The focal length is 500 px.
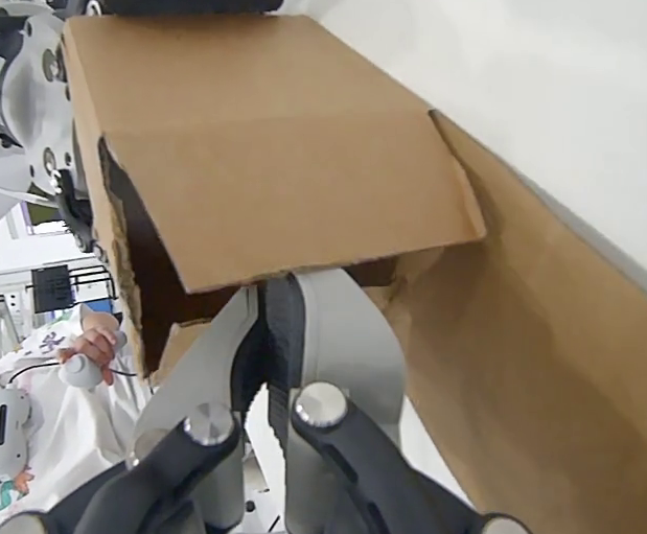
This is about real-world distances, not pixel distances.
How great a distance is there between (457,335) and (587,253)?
45 mm

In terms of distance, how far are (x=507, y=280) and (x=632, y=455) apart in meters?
0.041

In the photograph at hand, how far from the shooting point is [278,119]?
0.372 feet

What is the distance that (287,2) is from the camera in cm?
18.1

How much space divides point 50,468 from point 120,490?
892 millimetres

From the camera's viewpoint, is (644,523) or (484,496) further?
(484,496)

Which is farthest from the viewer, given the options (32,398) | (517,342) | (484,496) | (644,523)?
(32,398)

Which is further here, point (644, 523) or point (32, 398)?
point (32, 398)

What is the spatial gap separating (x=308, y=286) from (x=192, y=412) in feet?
0.101

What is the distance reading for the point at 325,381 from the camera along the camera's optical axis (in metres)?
0.087

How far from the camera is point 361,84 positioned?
0.428 feet

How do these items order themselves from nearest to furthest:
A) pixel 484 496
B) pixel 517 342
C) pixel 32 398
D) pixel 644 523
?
pixel 644 523
pixel 517 342
pixel 484 496
pixel 32 398

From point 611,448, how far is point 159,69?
0.130 m

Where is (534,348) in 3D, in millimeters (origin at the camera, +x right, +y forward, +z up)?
(45, 106, -17)

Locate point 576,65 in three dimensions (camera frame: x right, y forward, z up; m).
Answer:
(0.044, 0.086, 0.035)

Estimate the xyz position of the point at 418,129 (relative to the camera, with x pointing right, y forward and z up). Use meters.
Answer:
(0.023, 0.120, 0.033)

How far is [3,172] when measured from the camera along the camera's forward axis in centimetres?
31.8

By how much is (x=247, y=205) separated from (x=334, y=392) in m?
0.043

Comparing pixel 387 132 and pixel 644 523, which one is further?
pixel 387 132

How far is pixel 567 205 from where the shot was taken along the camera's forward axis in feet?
0.307

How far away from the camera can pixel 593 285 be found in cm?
9.1

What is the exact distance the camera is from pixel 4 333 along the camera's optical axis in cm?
485.9

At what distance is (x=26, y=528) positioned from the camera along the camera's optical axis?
2.63 inches
